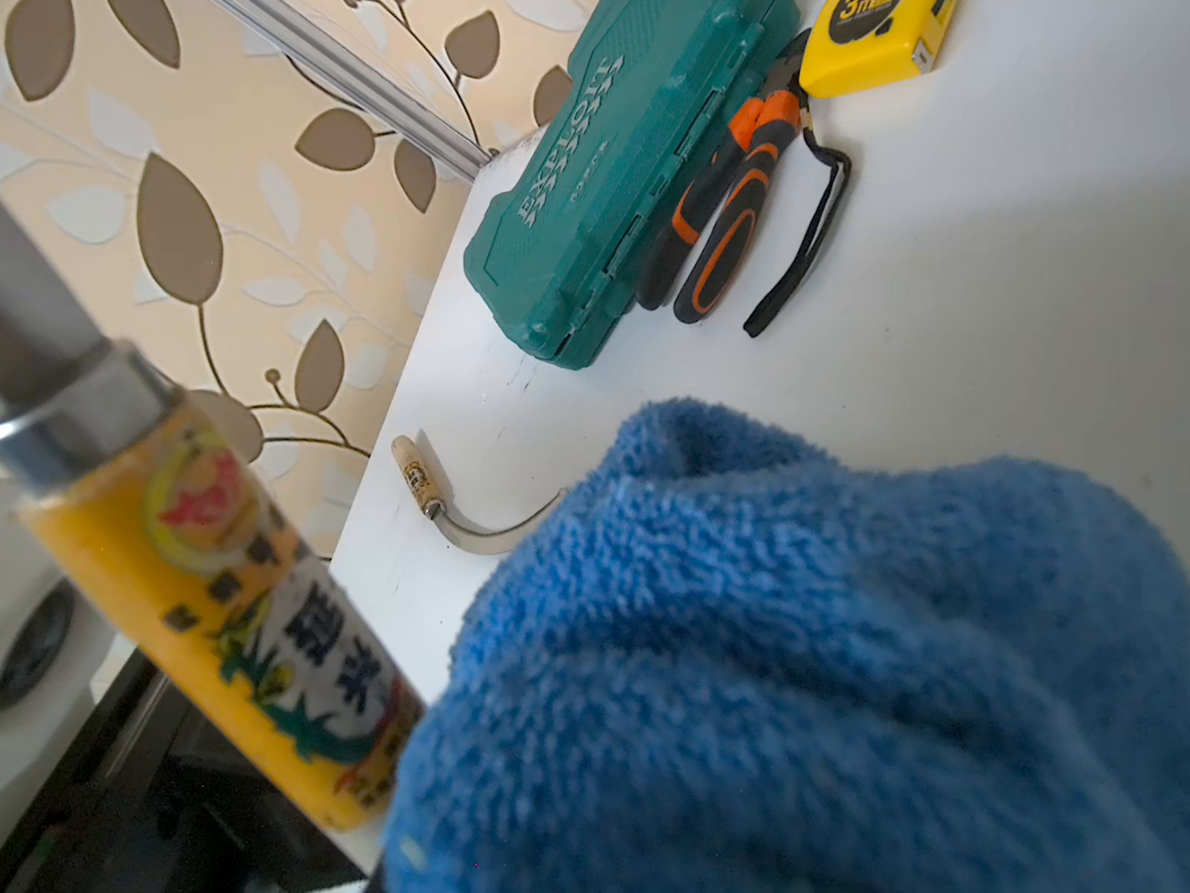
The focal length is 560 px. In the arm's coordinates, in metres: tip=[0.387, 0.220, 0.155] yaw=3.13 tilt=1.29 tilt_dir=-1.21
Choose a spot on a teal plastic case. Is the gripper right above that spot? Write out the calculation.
Teal plastic case: pixel (687, 32)
Going straight down, the gripper lands at: (909, 804)
Offset right in the picture ≈ 0.039 m, after correcting for the viewing angle (in raw pixels, the point is left of the landing spot)
Offset up in the picture ≈ 0.330 m
Picture right, in the arm's axes = (cos(yaw), sin(yaw)) = (cos(3.13), sin(3.13)) = (-1.000, 0.012)
Picture up, in the arm's axes = (-sin(yaw), cos(yaw)) = (-0.012, -1.000)
Move = offset right * picture right + offset up * picture up = 0.039 * (-1.000, 0.012) + 0.330 * (-0.012, -1.000) = (-0.043, -0.330) m
New position = tip + move = (0.387, 0.220) + (-0.043, -0.330) = (0.344, -0.110) m
Distance to move = sqrt((-0.043)^2 + (-0.330)^2) = 0.333 m
Lined up (within 0.02 m)? 0.333 >= 0.02, so no
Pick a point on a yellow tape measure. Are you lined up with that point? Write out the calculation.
Yellow tape measure: pixel (888, 11)
Going straight down, the gripper lands at: (909, 804)
Offset right in the picture ≈ 0.106 m, after correcting for the viewing angle (in raw pixels, the point is left of the landing spot)
Offset up in the picture ≈ 0.260 m
Picture right, in the arm's axes = (cos(yaw), sin(yaw)) = (cos(3.13), sin(3.13)) = (-1.000, 0.012)
Picture up, in the arm's axes = (-sin(yaw), cos(yaw)) = (-0.012, -1.000)
Move = offset right * picture right + offset up * picture up = 0.106 * (-1.000, 0.012) + 0.260 * (-0.012, -1.000) = (-0.109, -0.259) m
New position = tip + move = (0.387, 0.220) + (-0.109, -0.259) = (0.278, -0.039) m
Distance to move = sqrt((-0.109)^2 + (-0.259)^2) = 0.281 m
Lined up (within 0.02 m)? 0.281 >= 0.02, so no
